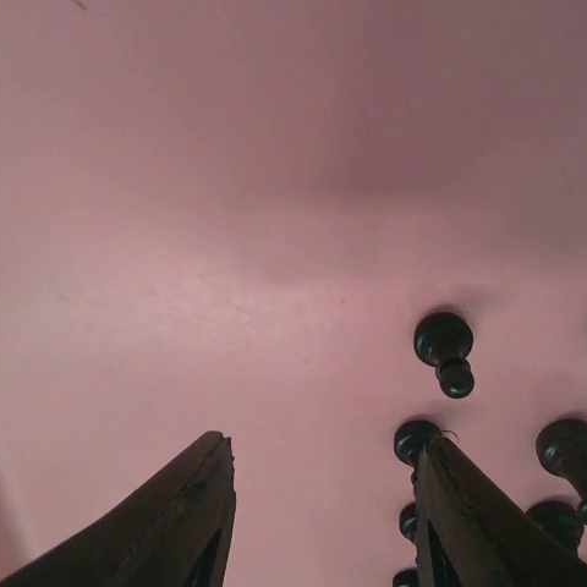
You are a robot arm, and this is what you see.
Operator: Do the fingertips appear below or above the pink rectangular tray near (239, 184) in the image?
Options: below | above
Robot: below
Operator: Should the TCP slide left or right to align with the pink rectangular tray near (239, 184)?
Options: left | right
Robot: left
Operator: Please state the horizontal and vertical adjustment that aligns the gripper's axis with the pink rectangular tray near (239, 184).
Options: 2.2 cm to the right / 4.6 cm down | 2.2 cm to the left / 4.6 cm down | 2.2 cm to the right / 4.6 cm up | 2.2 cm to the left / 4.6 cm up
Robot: 2.2 cm to the left / 4.6 cm up
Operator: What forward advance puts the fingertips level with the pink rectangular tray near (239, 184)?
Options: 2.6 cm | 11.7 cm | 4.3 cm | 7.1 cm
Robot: 4.3 cm
